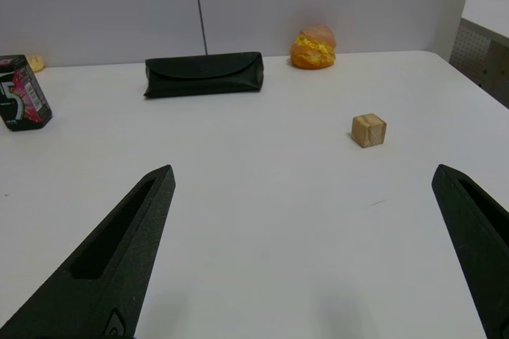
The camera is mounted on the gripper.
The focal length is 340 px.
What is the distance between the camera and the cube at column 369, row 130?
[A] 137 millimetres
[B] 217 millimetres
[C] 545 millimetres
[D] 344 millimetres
D
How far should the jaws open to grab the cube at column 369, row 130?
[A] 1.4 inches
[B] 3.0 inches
A
